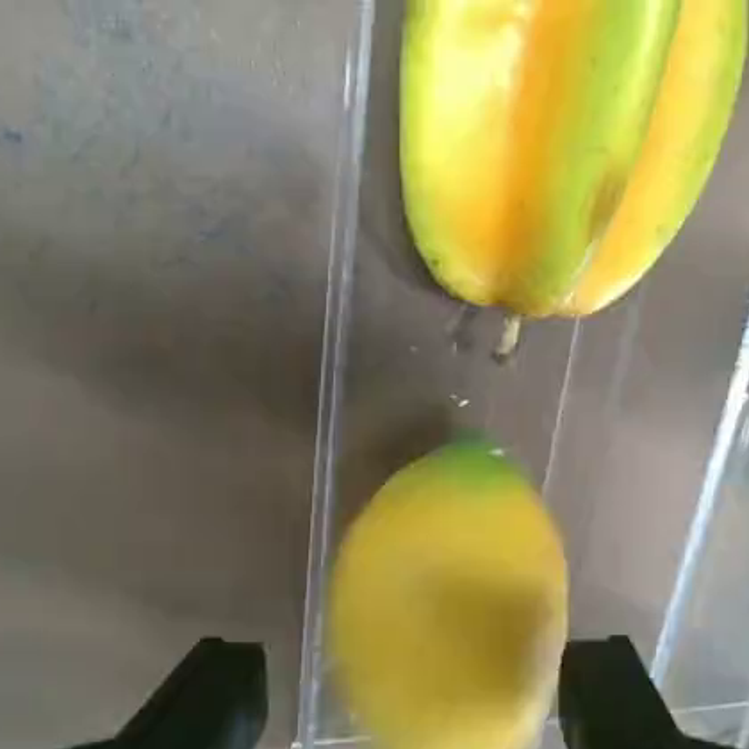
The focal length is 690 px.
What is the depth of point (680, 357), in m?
0.220
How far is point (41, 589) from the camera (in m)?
0.191
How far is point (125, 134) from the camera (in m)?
0.157
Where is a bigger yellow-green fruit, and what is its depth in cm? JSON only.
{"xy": [573, 145], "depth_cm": 12.4}
